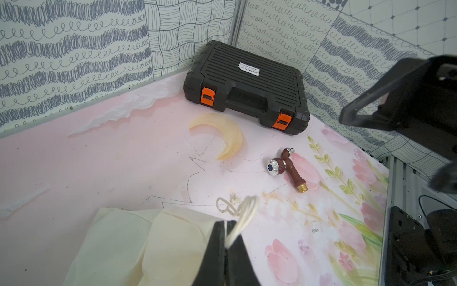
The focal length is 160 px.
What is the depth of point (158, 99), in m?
0.470
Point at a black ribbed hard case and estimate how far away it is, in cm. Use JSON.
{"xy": [247, 84], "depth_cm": 47.7}
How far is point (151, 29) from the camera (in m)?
0.443
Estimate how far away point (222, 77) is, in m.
0.466
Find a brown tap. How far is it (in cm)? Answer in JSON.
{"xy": [289, 168], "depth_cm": 40.4}
